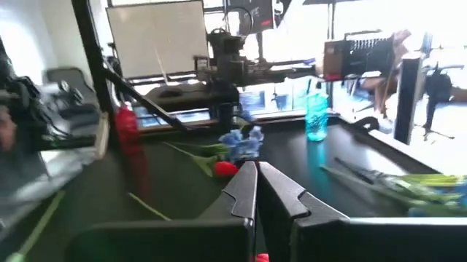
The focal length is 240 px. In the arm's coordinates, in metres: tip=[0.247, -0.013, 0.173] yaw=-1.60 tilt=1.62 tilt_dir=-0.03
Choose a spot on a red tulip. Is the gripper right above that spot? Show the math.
Red tulip: at (226, 169)
Going straight down, the gripper lands: below the image
Offset right in the image: about -0.044 m
Offset up in the image: about 0.330 m
Image right, in the arm's axes = (cos(yaw), sin(yaw)) = (cos(-1.60), sin(-1.60)) = (-0.029, -1.000)
Image up, in the arm's axes = (-sin(yaw), cos(yaw)) = (1.000, -0.029)
Move = offset right * image right + offset up * image up = -0.044 * (-0.029, -1.000) + 0.330 * (1.000, -0.029) = (0.331, 0.034) m
Target = tip + move = (0.247, -0.013) + (0.331, 0.034) = (0.578, 0.021) m
Distance to move = sqrt(0.331^2 + 0.034^2) = 0.333 m
Lined up (within 0.02 m)? 0.333 >= 0.02, so no
